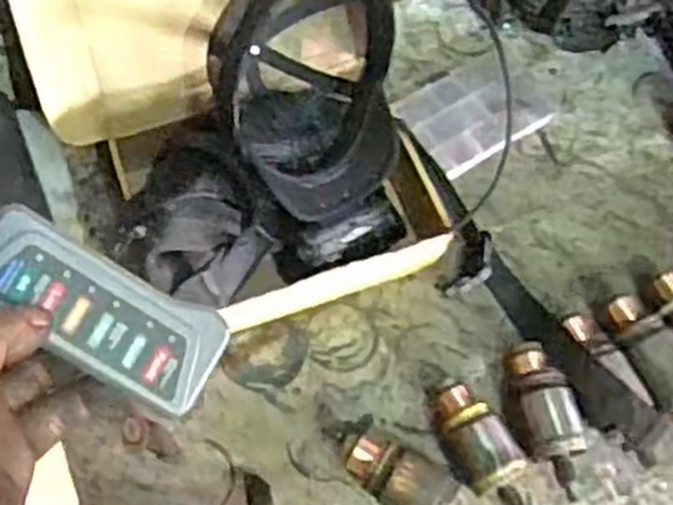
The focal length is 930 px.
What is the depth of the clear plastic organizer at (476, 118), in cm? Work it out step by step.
Edge pixels: (422, 146), (531, 82)
Real size ~ 13.2 cm
Size in pixels = sqrt((531 - 422)**2 + (146 - 82)**2) = 126 px
Depth = focal length * real size / size in pixels = 930 * 13.2 / 126 = 97.4 cm
